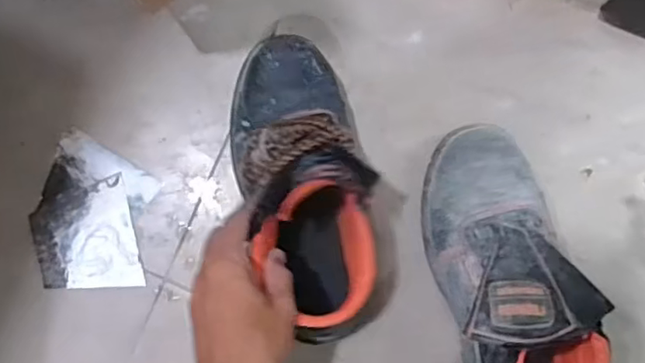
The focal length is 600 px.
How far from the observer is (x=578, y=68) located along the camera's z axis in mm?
591

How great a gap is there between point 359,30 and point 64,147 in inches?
12.18

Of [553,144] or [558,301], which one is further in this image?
[553,144]

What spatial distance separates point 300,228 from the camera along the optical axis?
1.758 feet

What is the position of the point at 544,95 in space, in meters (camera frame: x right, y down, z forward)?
(0.213, -0.083, 0.592)

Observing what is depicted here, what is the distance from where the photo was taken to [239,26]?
1.957ft

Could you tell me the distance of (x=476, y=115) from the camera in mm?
595

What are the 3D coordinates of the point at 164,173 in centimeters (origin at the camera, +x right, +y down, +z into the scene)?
(-15.7, -0.8, 58.5)

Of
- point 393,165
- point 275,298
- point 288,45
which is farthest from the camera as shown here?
point 393,165

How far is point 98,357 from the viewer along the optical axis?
22.41 inches

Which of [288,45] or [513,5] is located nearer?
[288,45]

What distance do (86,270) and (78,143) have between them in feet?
0.41

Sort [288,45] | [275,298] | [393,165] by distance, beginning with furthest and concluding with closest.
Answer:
1. [393,165]
2. [288,45]
3. [275,298]

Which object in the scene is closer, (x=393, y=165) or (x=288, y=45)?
(x=288, y=45)

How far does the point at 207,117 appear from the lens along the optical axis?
59.1cm

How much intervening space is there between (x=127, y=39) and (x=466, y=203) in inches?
14.07

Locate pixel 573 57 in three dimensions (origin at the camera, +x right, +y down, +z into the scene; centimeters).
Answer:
(24.0, -12.0, 59.2)

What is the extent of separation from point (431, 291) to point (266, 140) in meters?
0.21

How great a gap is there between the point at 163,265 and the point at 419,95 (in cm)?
29.9

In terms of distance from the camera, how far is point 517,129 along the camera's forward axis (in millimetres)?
590

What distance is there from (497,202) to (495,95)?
128mm

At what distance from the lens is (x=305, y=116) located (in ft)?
1.70

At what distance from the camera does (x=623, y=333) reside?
0.57 metres
